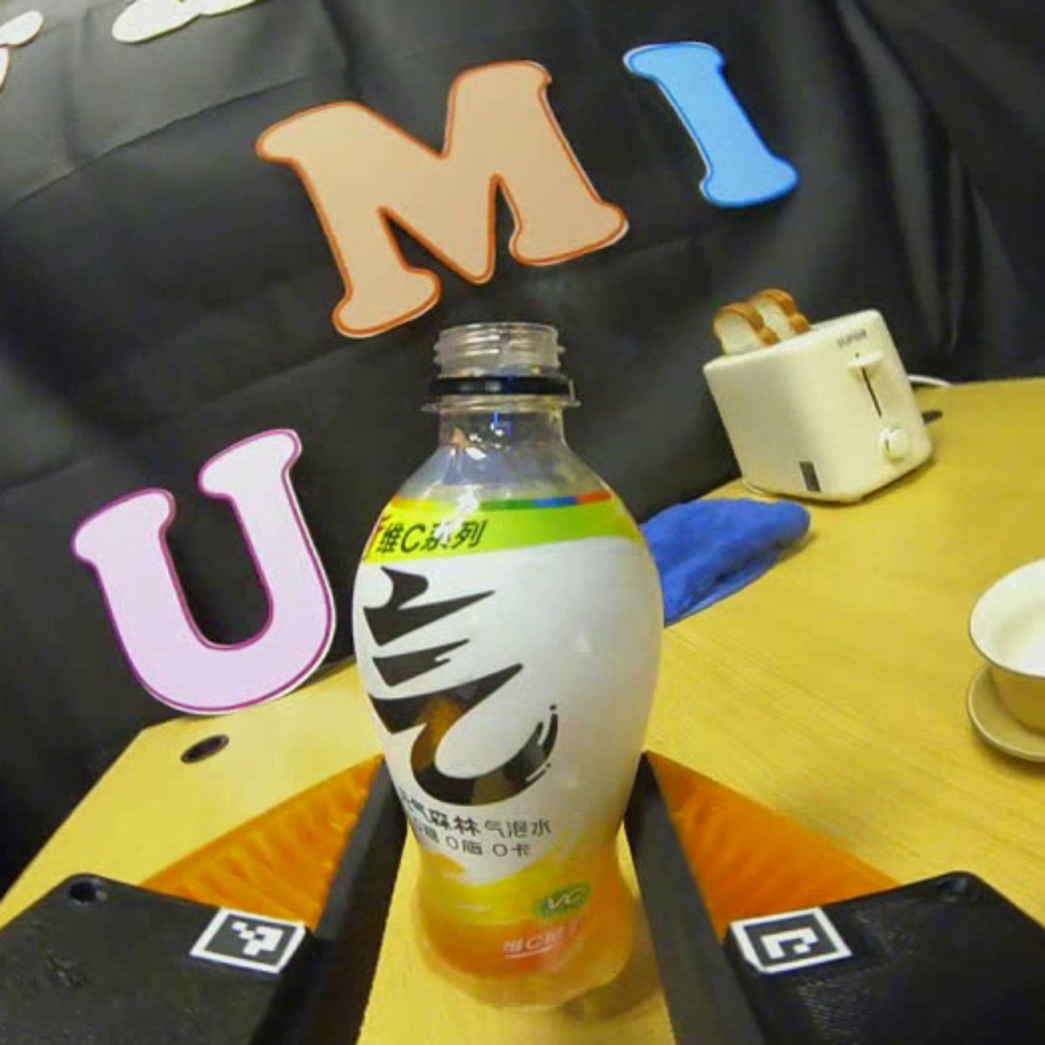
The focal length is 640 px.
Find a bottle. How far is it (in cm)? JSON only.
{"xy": [506, 592], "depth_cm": 9.6}
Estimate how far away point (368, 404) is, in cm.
62.5
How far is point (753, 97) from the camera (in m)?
0.673
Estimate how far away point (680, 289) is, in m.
0.691
